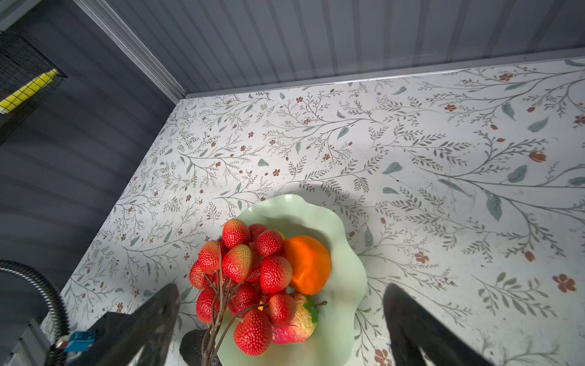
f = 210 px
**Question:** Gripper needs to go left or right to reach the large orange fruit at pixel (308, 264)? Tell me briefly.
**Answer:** That's right.

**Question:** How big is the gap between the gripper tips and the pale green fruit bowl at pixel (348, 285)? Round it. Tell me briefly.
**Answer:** My estimate: 19 centimetres.

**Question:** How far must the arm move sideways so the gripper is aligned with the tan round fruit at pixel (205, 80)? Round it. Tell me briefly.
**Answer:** I don't see the tan round fruit anywhere in the frame.

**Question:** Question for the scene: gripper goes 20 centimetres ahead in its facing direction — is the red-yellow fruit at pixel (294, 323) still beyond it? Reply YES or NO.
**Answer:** NO

